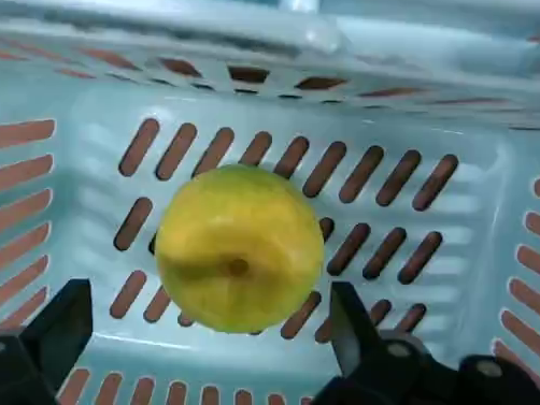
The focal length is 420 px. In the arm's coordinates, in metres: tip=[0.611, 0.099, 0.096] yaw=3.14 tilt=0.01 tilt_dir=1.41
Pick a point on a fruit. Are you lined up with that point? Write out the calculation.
Fruit: pixel (239, 249)
Going straight down, the gripper lands at: (217, 261)
Gap right in the picture ≈ 0.009 m
Gap up in the picture ≈ 0.005 m
Picture right, in the arm's axes = (cos(yaw), sin(yaw)) = (cos(3.14), sin(3.14)) = (-1.000, 0.002)
Picture up, in the arm's axes = (-sin(yaw), cos(yaw)) = (-0.002, -1.000)
Move = gap right × picture right + gap up × picture up = 0.009 × (-1.000, 0.002) + 0.005 × (-0.002, -1.000) = (-0.009, -0.005) m
Target = tip + move = (0.611, 0.099) + (-0.009, -0.005) = (0.602, 0.094) m
Length of the move = √((-0.009)² + (-0.005)²) = 0.010 m
Lined up (within 0.02 m)? 0.010 < 0.02, so yes
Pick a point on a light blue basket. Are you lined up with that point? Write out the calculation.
Light blue basket: pixel (76, 31)
Going straight down, the gripper lands at: (217, 261)
Gap right in the picture ≈ -0.020 m
Gap up in the picture ≈ 0.083 m
Picture right, in the arm's axes = (cos(yaw), sin(yaw)) = (cos(3.14), sin(3.14)) = (-1.000, 0.002)
Picture up, in the arm's axes = (-sin(yaw), cos(yaw)) = (-0.002, -1.000)
Move = gap right × picture right + gap up × picture up = -0.020 × (-1.000, 0.002) + 0.083 × (-0.002, -1.000) = (0.020, -0.083) m
Target = tip + move = (0.611, 0.099) + (0.020, -0.083) = (0.631, 0.016) m
Length of the move = √(0.020² + (-0.083)²) = 0.085 m
Lined up (within 0.02 m)? 0.085 ≥ 0.02, so no
